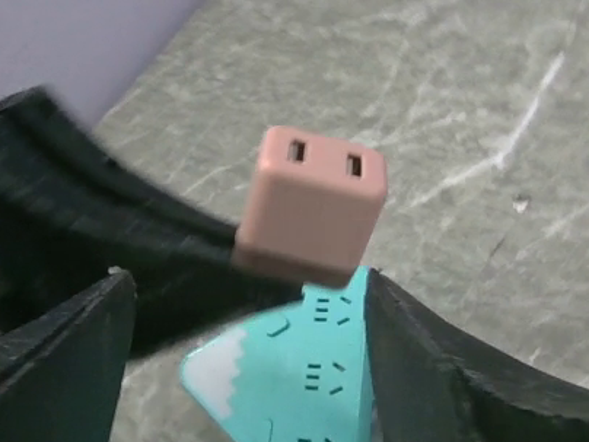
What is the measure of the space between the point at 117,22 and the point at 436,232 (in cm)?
52.7

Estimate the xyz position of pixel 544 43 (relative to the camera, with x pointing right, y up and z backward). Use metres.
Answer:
(0.183, 0.131, -0.428)

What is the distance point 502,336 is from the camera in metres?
0.328

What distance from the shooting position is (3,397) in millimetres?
78

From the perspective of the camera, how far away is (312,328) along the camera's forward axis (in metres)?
0.347

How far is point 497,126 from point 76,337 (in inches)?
14.29

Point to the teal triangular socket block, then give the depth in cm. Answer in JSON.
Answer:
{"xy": [299, 409], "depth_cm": 32.3}

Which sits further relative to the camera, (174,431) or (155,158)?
(155,158)

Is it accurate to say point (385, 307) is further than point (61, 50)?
No

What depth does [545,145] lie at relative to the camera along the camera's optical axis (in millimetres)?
382

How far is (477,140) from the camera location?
409mm

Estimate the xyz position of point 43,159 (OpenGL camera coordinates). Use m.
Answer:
(-0.085, 0.021, -0.190)

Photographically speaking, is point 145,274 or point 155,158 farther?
point 155,158

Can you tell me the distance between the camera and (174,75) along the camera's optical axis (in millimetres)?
662

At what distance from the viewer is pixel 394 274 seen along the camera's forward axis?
382mm

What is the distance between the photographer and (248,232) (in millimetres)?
181

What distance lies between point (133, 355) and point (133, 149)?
1.446 feet

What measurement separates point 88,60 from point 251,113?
28.5 cm
